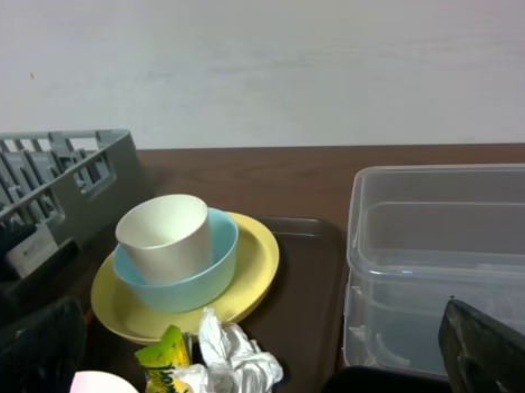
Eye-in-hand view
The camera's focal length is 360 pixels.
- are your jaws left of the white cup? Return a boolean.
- false
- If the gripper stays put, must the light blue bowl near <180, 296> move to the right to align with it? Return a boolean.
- true
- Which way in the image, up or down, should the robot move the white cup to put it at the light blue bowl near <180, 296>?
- down
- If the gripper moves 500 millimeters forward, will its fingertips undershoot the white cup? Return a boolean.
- false
